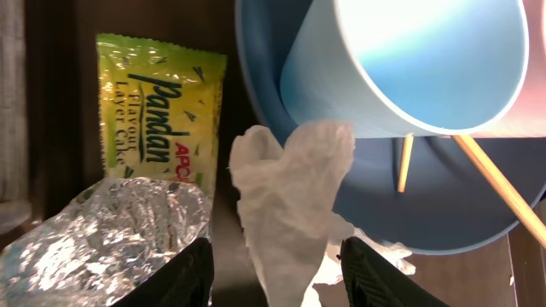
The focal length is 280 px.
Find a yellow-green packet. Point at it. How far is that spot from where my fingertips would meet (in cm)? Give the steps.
Where the fingertips would meet: pixel (272, 251), depth ≈ 9.5 cm
Yellow-green packet: pixel (159, 77), depth ≈ 13.0 cm
Forward = object depth - fingertip depth = 13.0 - 9.5 = 3.5 cm
Right of the fingertips ≈ -5.3 cm
Down from the fingertips ≈ -7.0 cm
Total distance = √(forward² + right² + down²) = √(3.5² + (-5.3)² + (-7.0)²) = 9.5 cm
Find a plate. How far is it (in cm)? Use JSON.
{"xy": [450, 216], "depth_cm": 15.2}
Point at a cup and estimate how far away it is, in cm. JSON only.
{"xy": [403, 66], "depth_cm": 13.8}
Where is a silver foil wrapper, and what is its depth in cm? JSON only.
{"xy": [78, 263], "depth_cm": 11.6}
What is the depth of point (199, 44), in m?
0.152
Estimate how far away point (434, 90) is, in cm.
11.7
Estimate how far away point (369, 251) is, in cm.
7.8
